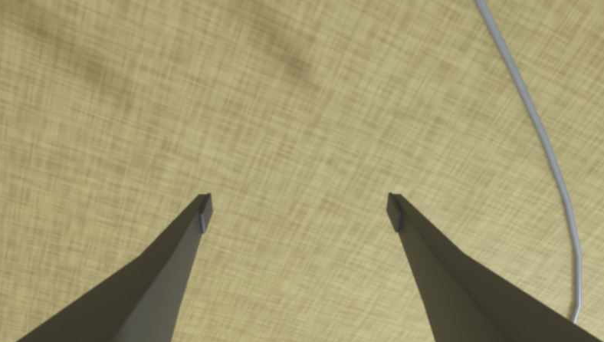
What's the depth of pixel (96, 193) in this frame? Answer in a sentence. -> The camera depth at pixel (96, 193) is 16.5cm.
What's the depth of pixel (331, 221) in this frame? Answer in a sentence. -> The camera depth at pixel (331, 221) is 17.9cm.
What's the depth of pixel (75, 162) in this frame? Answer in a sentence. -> The camera depth at pixel (75, 162) is 15.8cm.
